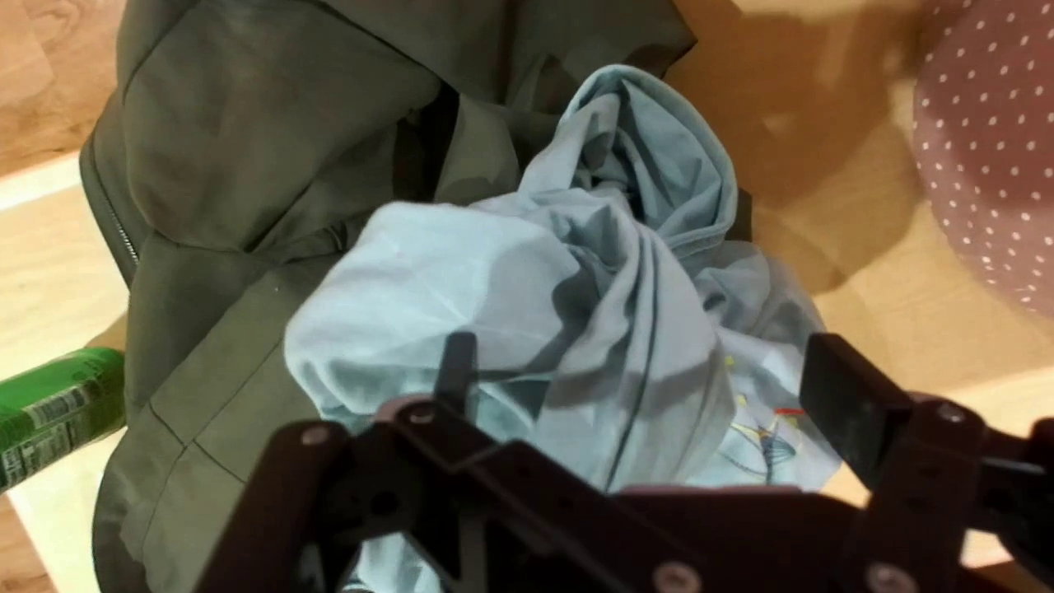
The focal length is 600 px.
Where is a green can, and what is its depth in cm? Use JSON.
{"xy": [61, 403], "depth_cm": 38.7}
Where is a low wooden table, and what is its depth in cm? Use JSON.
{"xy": [889, 338], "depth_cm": 42.9}
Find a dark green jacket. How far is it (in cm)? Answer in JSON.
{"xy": [247, 207], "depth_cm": 28.1}
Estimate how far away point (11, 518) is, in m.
1.041
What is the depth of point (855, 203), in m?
0.410
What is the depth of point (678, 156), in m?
0.274
